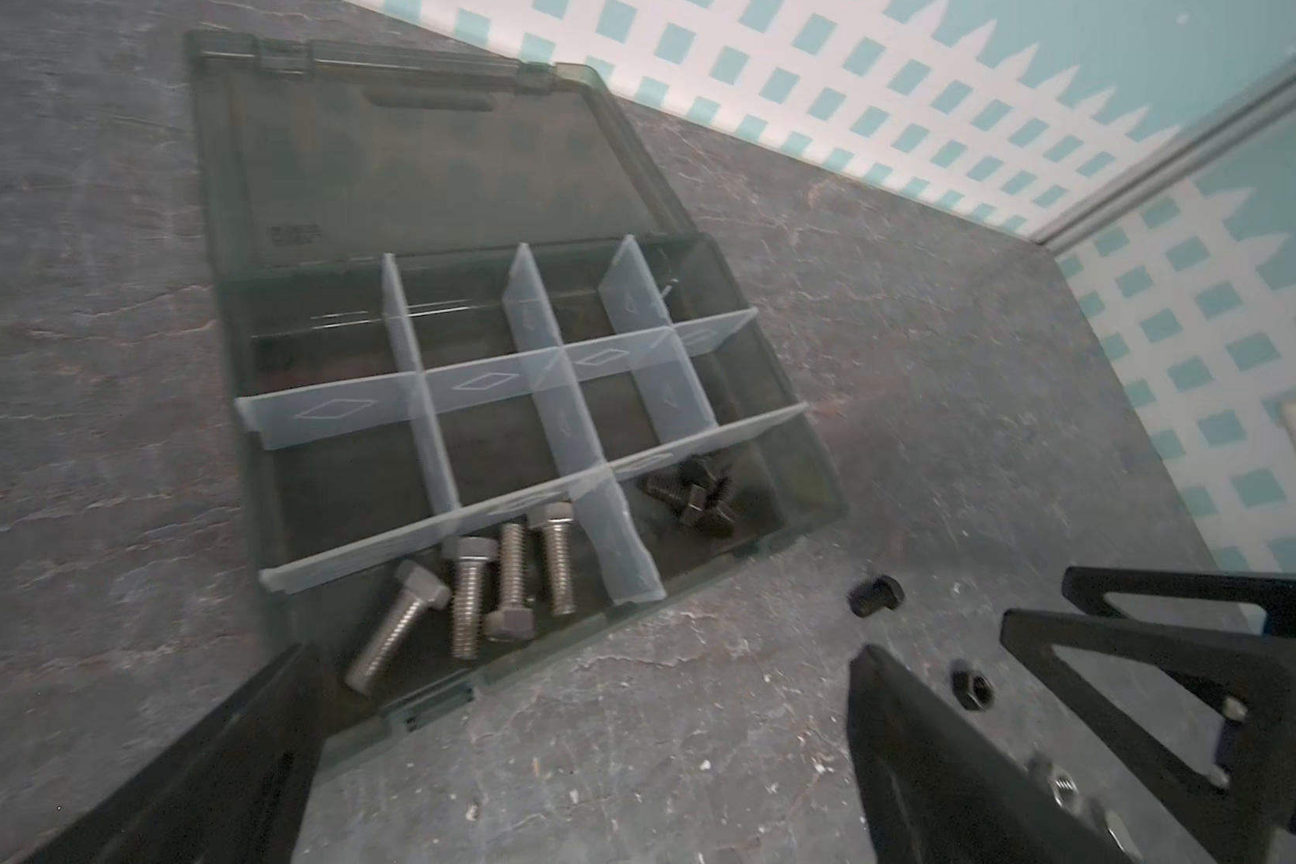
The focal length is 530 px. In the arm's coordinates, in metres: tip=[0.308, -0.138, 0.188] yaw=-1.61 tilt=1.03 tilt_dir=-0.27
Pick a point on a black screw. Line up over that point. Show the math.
Black screw: pixel (877, 595)
Where the gripper would land: (454, 693)
Gap right in the picture ~ 0.266 m
Gap up in the picture ~ 0.051 m
Picture right, in the arm's axes = (cos(yaw), sin(yaw)) = (cos(-1.61), sin(-1.61)) = (-0.039, -0.999)
Picture up, in the arm's axes = (-sin(yaw), cos(yaw)) = (0.999, -0.039)
Move = gap right * picture right + gap up * picture up = 0.266 * (-0.039, -0.999) + 0.051 * (0.999, -0.039) = (0.041, -0.268) m
New position = tip + move = (0.308, -0.138) + (0.041, -0.268) = (0.349, -0.406) m
Distance to move = sqrt(0.041**2 + (-0.268)**2) = 0.271 m
Lined up before the move (within 0.02 m)? 0.271 >= 0.02, so no
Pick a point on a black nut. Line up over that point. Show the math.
Black nut: pixel (971, 686)
Where the gripper would land: (454, 693)
Gap right in the picture ~ 0.327 m
Gap up in the picture ~ 0.004 m
Picture right, in the arm's axes = (cos(yaw), sin(yaw)) = (cos(-1.61), sin(-1.61)) = (-0.039, -0.999)
Picture up, in the arm's axes = (-sin(yaw), cos(yaw)) = (0.999, -0.039)
Move = gap right * picture right + gap up * picture up = 0.327 * (-0.039, -0.999) + 0.004 * (0.999, -0.039) = (-0.009, -0.327) m
New position = tip + move = (0.308, -0.138) + (-0.009, -0.327) = (0.299, -0.465) m
Distance to move = sqrt((-0.009)**2 + (-0.327)**2) = 0.327 m
Lined up before the move (within 0.02 m)? 0.327 >= 0.02, so no
